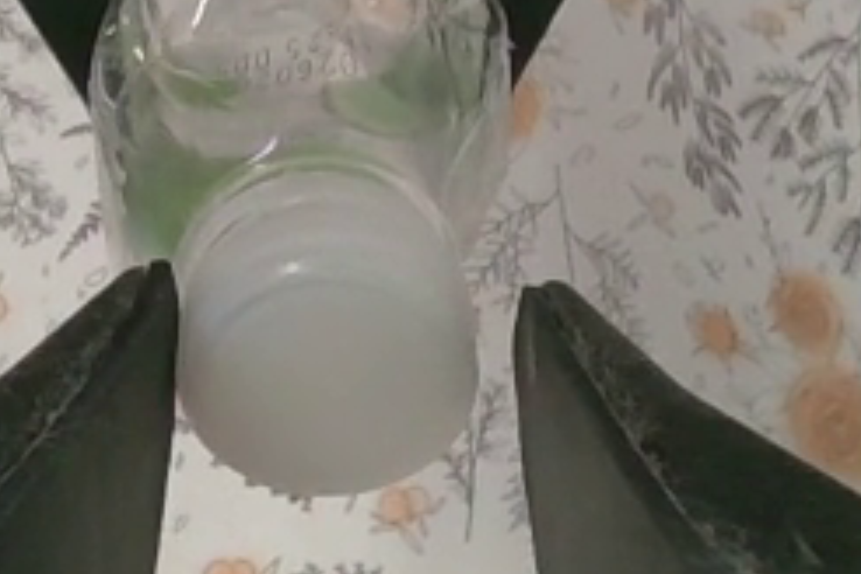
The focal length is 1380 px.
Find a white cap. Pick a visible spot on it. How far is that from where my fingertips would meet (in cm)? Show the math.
Where the fingertips would meet: pixel (344, 308), depth ≈ 14.9 cm
White cap: pixel (323, 358), depth ≈ 14.5 cm
Ahead = object depth − fingertip depth = 14.5 − 14.9 = -0.4 cm
Right of the fingertips ≈ -0.2 cm
Down from the fingertips ≈ 0.5 cm
Distance = √(ahead² + right² + down²) = √((-0.4)² + (-0.2)² + 0.5²) = 0.7 cm
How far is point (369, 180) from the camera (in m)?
0.155
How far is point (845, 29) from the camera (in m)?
0.559
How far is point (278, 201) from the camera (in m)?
0.151
